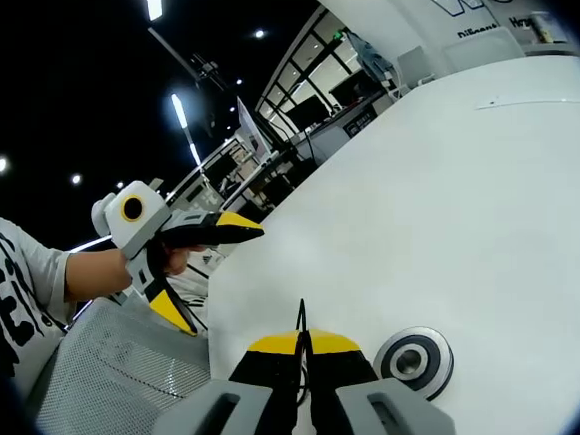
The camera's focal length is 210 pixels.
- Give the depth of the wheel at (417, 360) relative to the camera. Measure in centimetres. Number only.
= 6.9
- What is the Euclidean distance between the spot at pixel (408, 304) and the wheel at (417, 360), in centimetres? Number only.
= 5.2
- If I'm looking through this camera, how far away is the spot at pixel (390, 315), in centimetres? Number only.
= 12.1
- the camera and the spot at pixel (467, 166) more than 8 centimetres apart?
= yes
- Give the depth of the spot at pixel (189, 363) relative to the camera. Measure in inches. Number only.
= 8.4
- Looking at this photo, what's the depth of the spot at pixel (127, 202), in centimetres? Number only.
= 17.5
